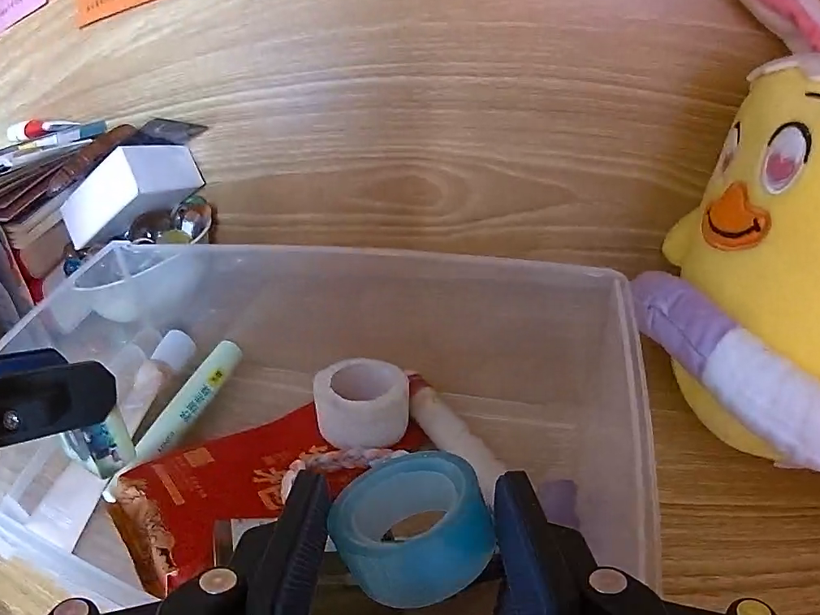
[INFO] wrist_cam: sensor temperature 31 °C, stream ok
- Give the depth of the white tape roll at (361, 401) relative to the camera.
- about 8.1 inches
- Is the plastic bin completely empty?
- No, it has items in it.
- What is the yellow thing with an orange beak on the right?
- It is a plush toy that looks like a chick or duck.
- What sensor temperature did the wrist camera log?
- 31 °C
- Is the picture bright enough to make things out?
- Yes, the scene is lit well enough to see the objects clearly.
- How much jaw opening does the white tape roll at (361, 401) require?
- about 1.6 inches
